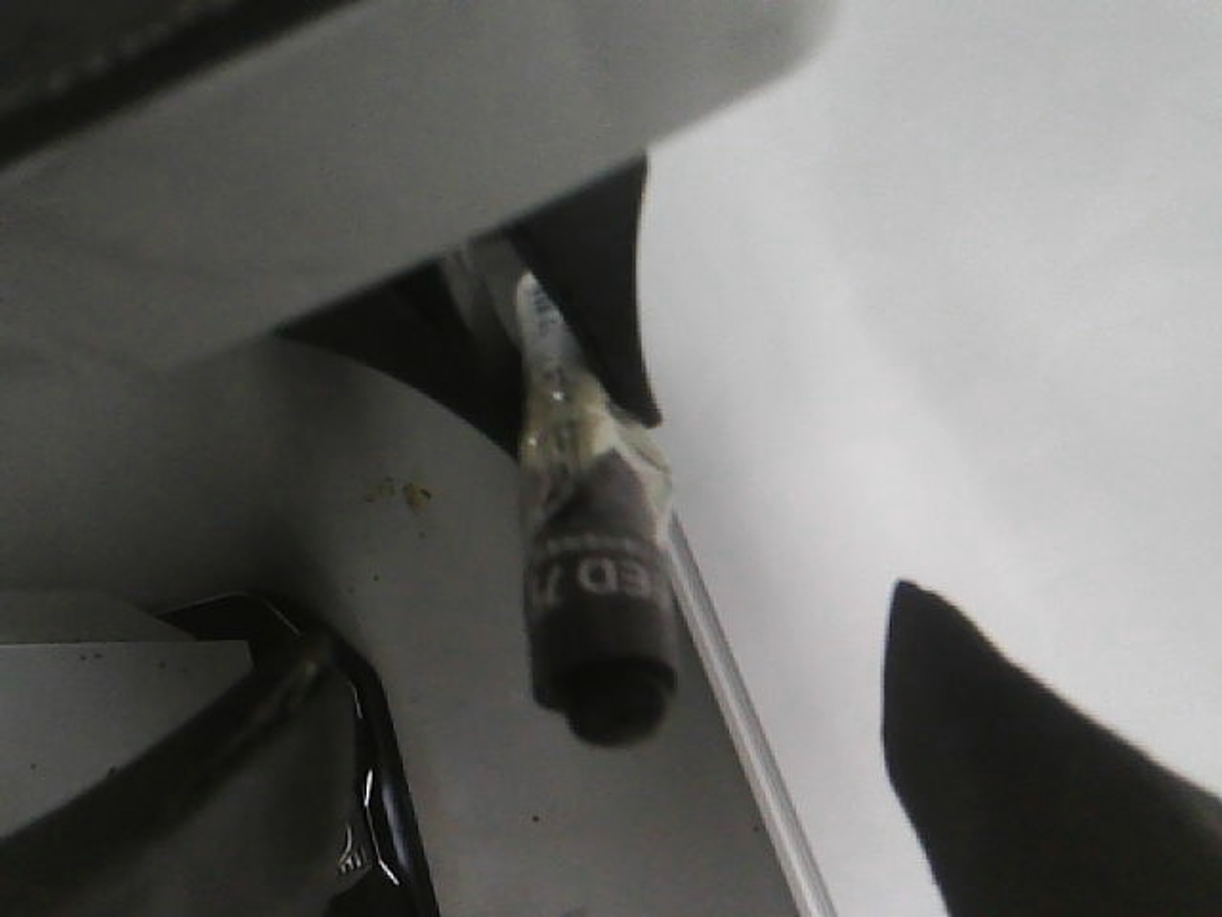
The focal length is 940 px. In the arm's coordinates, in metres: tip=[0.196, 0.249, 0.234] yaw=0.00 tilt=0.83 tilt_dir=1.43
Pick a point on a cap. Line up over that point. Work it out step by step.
Cap: pixel (619, 707)
Spot straight below the gripper: (626, 697)
Gap right in the picture: about -0.001 m
Gap up in the picture: about -0.001 m
Picture right, in the arm's axes = (cos(yaw), sin(yaw)) = (cos(0.00), sin(0.00)) = (1.000, 0.000)
Picture up, in the arm's axes = (-sin(yaw), cos(yaw)) = (0.000, 1.000)
Move = gap right * picture right + gap up * picture up = -0.001 * (1.000, 0.000) + (-0.001) * (0.000, 1.000) = (-0.001, -0.001) m
Goal = tip + move = (0.196, 0.249) + (-0.001, -0.001) = (0.195, 0.248) m
Length of the move = sqrt((-0.001)^2 + (-0.001)^2) = 0.001 m
Lined up to begin with (within 0.02 m)? 0.001 < 0.02, so yes
